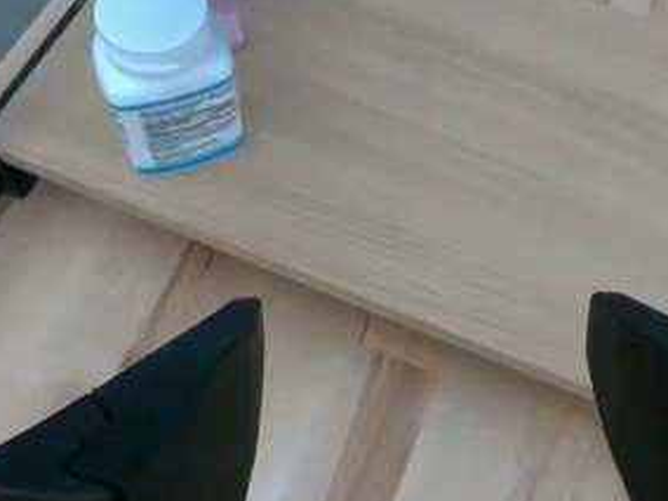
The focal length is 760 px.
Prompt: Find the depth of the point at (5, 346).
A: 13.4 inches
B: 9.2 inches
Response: A

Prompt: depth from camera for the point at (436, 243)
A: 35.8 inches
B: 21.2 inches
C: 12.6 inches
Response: C

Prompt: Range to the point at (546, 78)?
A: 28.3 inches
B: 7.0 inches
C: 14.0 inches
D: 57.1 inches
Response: C

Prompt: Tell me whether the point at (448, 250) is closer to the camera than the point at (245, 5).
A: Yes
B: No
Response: A

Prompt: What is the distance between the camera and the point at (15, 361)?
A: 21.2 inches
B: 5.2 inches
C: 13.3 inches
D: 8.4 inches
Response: C

